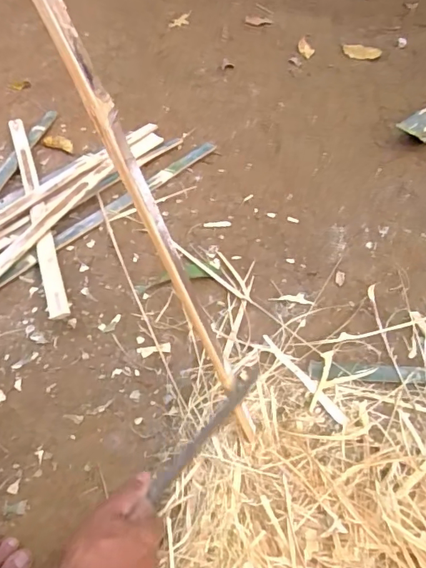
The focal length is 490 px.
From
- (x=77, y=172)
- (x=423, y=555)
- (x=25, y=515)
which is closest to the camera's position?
(x=423, y=555)

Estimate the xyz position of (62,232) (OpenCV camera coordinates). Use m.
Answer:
(-0.294, -0.103, 0.978)

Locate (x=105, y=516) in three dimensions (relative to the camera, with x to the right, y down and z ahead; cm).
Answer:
(-9.7, 21.1, 45.6)

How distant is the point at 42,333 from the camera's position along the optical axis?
820 millimetres

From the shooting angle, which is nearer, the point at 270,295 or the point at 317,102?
the point at 270,295

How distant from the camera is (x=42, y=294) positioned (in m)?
0.880

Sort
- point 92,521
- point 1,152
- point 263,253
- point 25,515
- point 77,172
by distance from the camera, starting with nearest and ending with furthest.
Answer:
1. point 92,521
2. point 25,515
3. point 263,253
4. point 77,172
5. point 1,152

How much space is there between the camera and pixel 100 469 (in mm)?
664

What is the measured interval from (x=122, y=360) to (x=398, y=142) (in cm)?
84.4

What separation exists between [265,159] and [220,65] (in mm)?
523

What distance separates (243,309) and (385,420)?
11.20 inches

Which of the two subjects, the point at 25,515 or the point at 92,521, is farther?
the point at 25,515

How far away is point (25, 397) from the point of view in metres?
0.751

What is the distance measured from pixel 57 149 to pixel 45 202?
10.21 inches

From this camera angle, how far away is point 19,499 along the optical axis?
25.49 inches

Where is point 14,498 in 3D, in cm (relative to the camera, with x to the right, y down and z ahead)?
(-25.3, 27.4, 64.8)

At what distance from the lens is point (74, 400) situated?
0.739 meters

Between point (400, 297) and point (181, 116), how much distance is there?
0.757 meters

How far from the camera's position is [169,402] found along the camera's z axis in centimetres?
72.3

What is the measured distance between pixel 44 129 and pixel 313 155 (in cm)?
68.5

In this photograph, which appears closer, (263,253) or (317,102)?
(263,253)

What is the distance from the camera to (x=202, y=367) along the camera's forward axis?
0.756 metres

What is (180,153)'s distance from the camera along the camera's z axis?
1183mm
